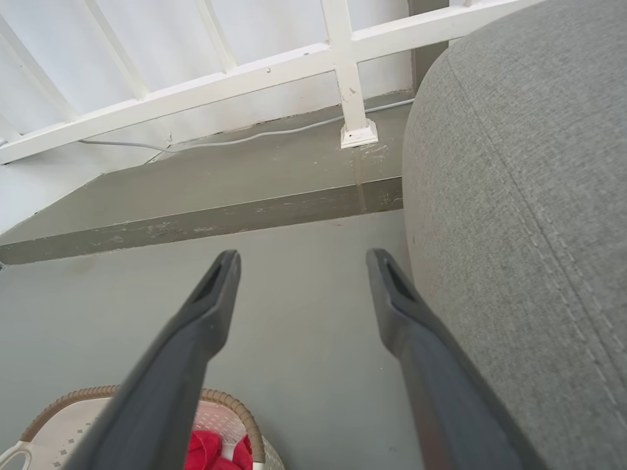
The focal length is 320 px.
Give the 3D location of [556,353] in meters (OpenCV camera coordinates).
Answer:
(0.078, 0.038, 0.104)

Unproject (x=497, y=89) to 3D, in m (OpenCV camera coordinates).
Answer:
(0.104, -0.082, 0.184)

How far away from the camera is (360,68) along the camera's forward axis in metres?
0.746

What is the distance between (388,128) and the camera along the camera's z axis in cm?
63.7

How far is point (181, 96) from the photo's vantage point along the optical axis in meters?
0.581

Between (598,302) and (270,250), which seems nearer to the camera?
(598,302)

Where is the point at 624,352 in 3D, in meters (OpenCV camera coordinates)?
(0.086, 0.033, 0.090)

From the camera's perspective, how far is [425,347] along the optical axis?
7.3 centimetres

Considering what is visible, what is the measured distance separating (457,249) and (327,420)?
30.0 cm

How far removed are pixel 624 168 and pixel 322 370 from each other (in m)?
0.376

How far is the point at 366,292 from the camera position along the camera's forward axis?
482 mm

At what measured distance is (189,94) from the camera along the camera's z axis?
577 millimetres

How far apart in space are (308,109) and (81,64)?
0.583m

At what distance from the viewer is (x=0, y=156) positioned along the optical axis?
0.693 m

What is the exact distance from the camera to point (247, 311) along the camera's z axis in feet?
1.679

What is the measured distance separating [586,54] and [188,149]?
83.3cm

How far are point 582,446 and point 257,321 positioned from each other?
443 mm

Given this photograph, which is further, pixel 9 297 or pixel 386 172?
pixel 9 297

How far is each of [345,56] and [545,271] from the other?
20.11 inches

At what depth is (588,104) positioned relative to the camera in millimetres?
141

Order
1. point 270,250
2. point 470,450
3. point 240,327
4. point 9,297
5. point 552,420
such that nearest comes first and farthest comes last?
point 470,450 < point 552,420 < point 240,327 < point 270,250 < point 9,297

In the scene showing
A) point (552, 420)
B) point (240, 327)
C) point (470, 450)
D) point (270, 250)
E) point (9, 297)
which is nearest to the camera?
point (470, 450)

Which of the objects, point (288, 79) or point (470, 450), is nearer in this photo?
point (470, 450)
